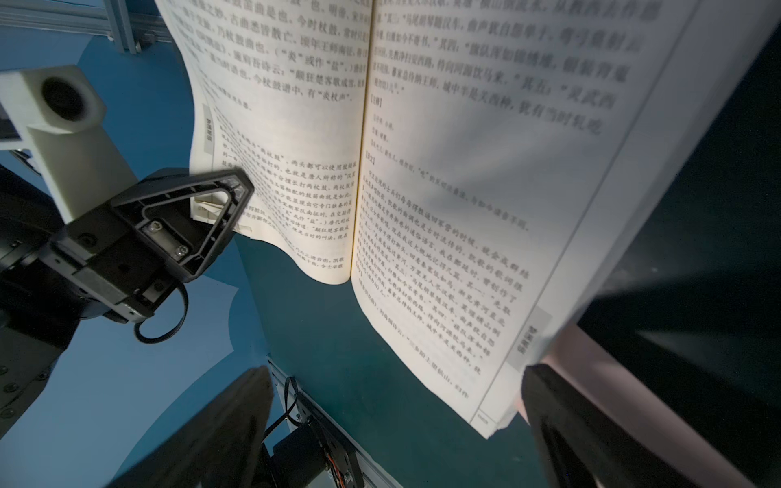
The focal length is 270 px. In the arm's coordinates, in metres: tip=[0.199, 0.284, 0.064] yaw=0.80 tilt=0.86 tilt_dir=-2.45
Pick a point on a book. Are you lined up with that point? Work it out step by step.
Book: pixel (462, 144)
Spot straight below the gripper: (473, 327)
Error right in the picture ≈ -0.012 m
Error up in the picture ≈ 0.074 m
Picture right, in the arm's axes = (cos(yaw), sin(yaw)) = (cos(0.80), sin(0.80)) = (0.697, 0.717)
Picture up, in the arm's axes = (-sin(yaw), cos(yaw)) = (-0.717, 0.697)
Move = error right · picture right + error up · picture up = -0.012 · (0.697, 0.717) + 0.074 · (-0.717, 0.697) = (-0.061, 0.043) m
Goal = tip + move = (0.199, 0.284) + (-0.061, 0.043) = (0.138, 0.327) m
Length of the move = √((-0.061)² + 0.043²) = 0.075 m
Lined up (within 0.02 m)? 0.075 ≥ 0.02, so no
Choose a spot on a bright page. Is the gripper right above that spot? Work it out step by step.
Bright page: pixel (275, 58)
Spot straight below the gripper: (473, 327)
Error right in the picture ≈ -0.074 m
Error up in the picture ≈ 0.104 m
Picture right, in the arm's axes = (cos(yaw), sin(yaw)) = (cos(0.80), sin(0.80)) = (0.697, 0.717)
Picture up, in the arm's axes = (-sin(yaw), cos(yaw)) = (-0.717, 0.697)
Move = error right · picture right + error up · picture up = -0.074 · (0.697, 0.717) + 0.104 · (-0.717, 0.697) = (-0.126, 0.019) m
Goal = tip + move = (0.199, 0.284) + (-0.126, 0.019) = (0.073, 0.303) m
Length of the move = √((-0.126)² + 0.019²) = 0.127 m
Lined up (within 0.02 m)? 0.127 ≥ 0.02, so no
